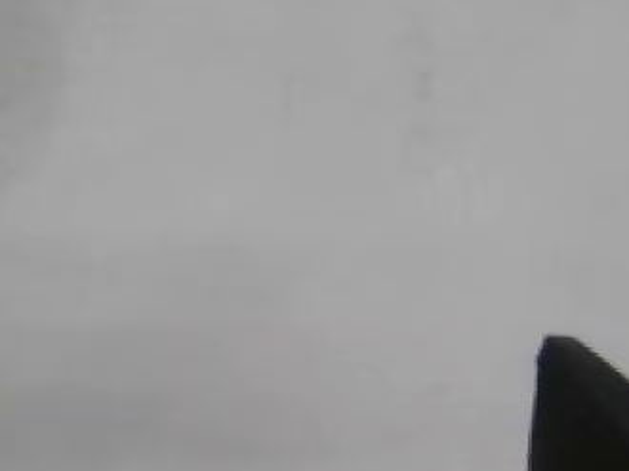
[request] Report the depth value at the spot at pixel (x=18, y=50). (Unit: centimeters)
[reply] Roughly 48.6 centimeters from the viewpoint.
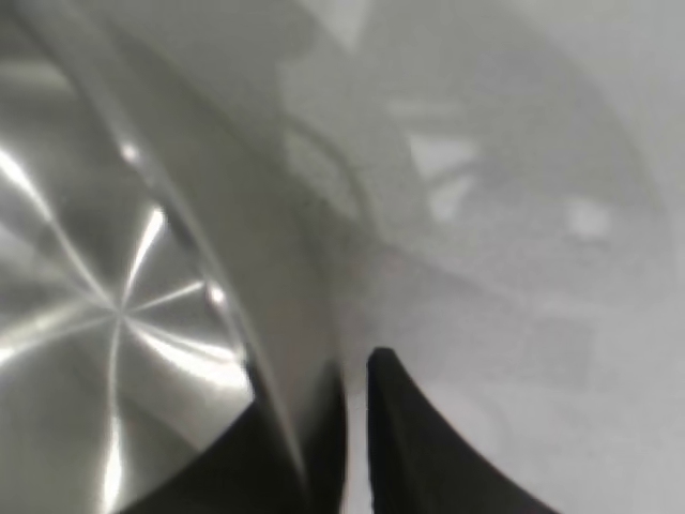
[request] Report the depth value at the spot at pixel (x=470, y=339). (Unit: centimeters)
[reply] Roughly 20.4 centimeters from the viewpoint.
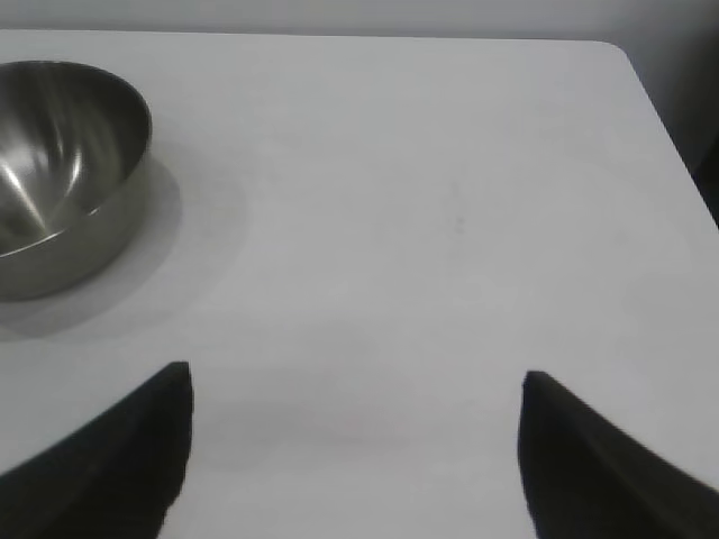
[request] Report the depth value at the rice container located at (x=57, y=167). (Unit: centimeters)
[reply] Roughly 49.4 centimeters from the viewpoint.
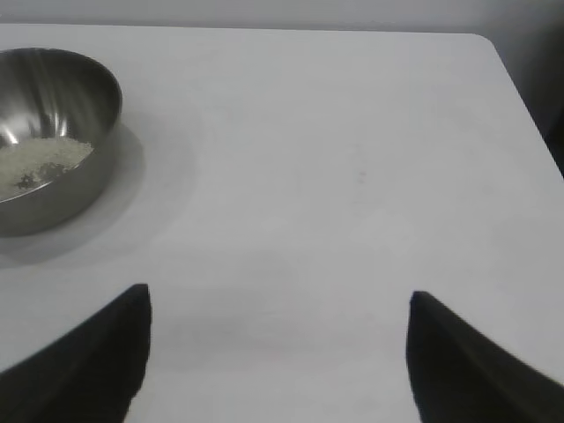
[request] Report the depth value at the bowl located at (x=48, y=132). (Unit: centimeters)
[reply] Roughly 49.7 centimeters from the viewpoint.
